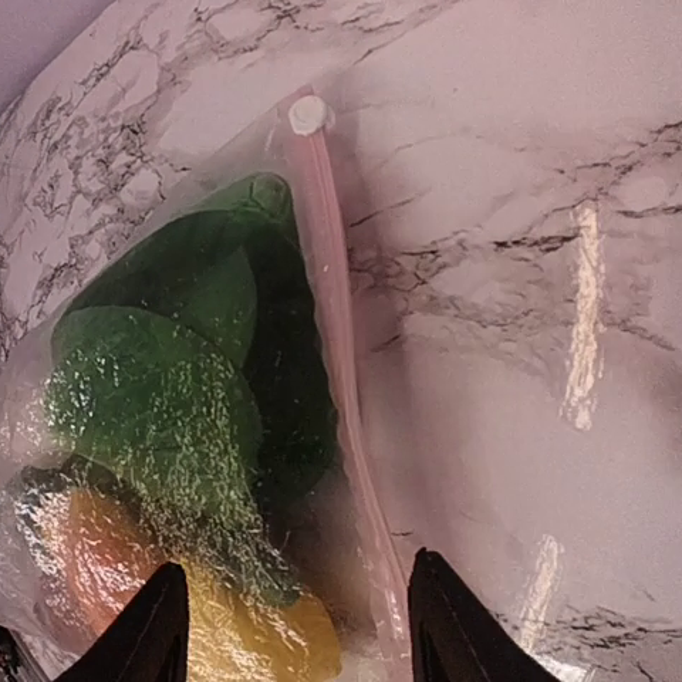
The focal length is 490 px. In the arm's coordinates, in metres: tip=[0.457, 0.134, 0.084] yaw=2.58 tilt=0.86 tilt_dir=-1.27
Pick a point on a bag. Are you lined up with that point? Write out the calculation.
Bag: pixel (175, 419)
Spot straight below the gripper: (441, 503)
Error right in the picture: about -0.069 m
Error up in the picture: about 0.030 m
Picture right, in the arm's axes = (cos(yaw), sin(yaw)) = (cos(2.58), sin(2.58)) = (-0.846, 0.533)
Picture up, in the arm's axes = (-sin(yaw), cos(yaw)) = (-0.533, -0.846)
Move = error right * picture right + error up * picture up = -0.069 * (-0.846, 0.533) + 0.030 * (-0.533, -0.846) = (0.042, -0.062) m
Target = tip + move = (0.457, 0.134) + (0.042, -0.062) = (0.499, 0.072) m
Distance to move = sqrt(0.042^2 + (-0.062)^2) = 0.075 m
Lined up (within 0.02 m)? 0.075 >= 0.02, so no
